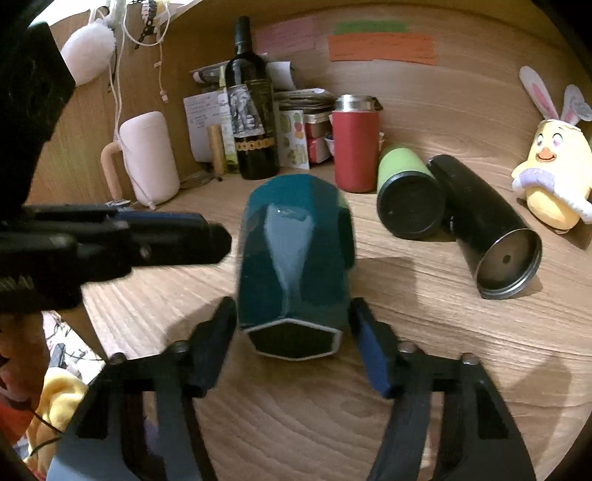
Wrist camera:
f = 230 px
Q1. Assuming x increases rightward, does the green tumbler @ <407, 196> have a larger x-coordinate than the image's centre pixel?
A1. Yes.

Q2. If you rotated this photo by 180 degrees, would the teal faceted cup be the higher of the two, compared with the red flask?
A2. Yes.

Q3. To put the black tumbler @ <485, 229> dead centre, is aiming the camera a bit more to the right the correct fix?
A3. Yes.

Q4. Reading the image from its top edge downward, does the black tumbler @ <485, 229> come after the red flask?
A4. Yes.

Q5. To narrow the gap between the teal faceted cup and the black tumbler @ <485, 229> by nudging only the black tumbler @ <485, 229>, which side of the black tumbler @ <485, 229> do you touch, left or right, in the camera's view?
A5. Right.

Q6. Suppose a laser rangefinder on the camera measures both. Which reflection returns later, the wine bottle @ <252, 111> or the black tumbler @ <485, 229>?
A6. The wine bottle.

